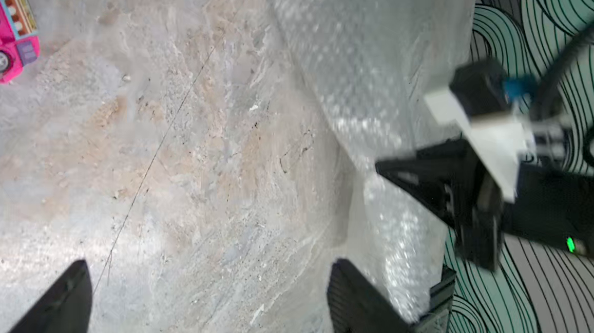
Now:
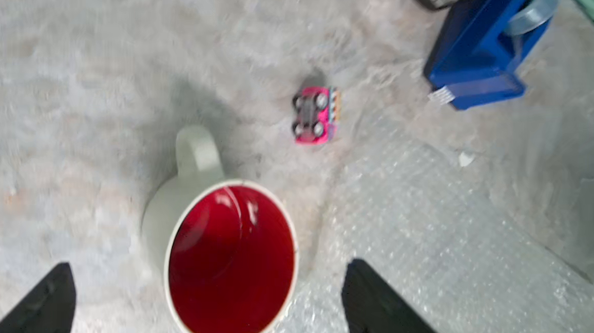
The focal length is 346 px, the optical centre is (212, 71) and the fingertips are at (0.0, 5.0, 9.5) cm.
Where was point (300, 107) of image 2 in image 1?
out of view
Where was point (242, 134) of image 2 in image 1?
out of view
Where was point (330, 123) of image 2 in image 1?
[19, 39]
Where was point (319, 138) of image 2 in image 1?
[8, 70]
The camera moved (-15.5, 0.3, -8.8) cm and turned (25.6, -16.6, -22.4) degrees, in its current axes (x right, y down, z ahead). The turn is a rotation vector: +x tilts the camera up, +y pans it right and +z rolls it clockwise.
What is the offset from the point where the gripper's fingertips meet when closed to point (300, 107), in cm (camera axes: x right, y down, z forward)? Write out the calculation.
Match in image 1: out of view, so can't triangulate
Depth by eye ≈ 31.5 cm
Right of the camera ≈ 8.1 cm
Down from the camera ≈ 3.1 cm
From the fingertips = (right, down, depth) - fingertips = (8.1, 3.1, 31.5) - (0.0, 5.0, 9.5) = (8.1, -1.9, 22.0) cm
Is that point where the fingertips would close? no
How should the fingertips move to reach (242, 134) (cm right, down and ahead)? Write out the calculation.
Match in image 1: out of view, so can't triangulate
Depth by eye ≈ 29.5 cm
Right of the camera ≈ 2.6 cm
Down from the camera ≈ 5.1 cm
From the fingertips = (right, down, depth) - fingertips = (2.6, 5.1, 29.5) - (0.0, 5.0, 9.5) = (2.6, 0.1, 20.0) cm
Is that point where the fingertips would close? no
